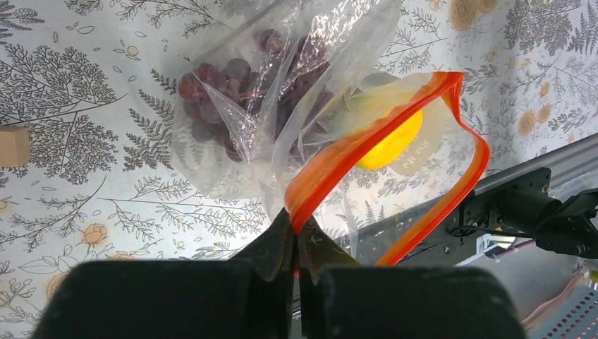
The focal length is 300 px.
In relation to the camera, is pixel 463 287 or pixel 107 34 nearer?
pixel 463 287

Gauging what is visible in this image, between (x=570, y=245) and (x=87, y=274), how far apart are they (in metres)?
0.506

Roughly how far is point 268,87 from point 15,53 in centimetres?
18.3

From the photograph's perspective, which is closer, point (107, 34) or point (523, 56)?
point (107, 34)

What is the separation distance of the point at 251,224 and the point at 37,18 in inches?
9.42

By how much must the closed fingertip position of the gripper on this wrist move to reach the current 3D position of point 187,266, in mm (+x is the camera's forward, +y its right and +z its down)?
(-115, -10, -8)

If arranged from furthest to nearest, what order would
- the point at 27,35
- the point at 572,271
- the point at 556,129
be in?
the point at 572,271 → the point at 556,129 → the point at 27,35

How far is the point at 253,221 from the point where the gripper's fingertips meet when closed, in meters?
0.184

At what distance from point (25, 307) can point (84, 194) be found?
0.370 feet

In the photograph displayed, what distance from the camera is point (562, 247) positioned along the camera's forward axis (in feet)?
1.273

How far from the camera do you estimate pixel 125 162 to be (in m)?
0.259

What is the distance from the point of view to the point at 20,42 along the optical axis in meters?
0.213

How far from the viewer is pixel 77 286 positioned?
0.032 meters

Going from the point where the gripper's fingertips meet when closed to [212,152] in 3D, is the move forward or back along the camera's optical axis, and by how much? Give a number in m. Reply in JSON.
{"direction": "forward", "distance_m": 0.126}

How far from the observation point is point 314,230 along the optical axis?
0.107m

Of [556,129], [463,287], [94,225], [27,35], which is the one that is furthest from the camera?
[556,129]

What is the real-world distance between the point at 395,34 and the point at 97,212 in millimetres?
342

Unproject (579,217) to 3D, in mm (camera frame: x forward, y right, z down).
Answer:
(366, 340, 54)

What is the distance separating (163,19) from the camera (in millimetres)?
242

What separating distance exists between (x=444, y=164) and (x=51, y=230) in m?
0.442

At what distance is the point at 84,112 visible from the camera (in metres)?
0.238

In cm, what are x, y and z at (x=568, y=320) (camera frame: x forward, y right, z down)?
(62.9, 55.9, 30.8)

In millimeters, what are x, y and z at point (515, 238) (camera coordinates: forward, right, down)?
(524, 376, 114)

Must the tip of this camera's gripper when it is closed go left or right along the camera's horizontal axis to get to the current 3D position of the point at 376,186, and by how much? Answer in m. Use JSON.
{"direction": "right", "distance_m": 0.096}

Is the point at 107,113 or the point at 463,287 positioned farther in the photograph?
the point at 107,113

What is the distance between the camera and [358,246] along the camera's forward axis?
0.392 m

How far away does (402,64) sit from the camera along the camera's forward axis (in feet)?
1.124
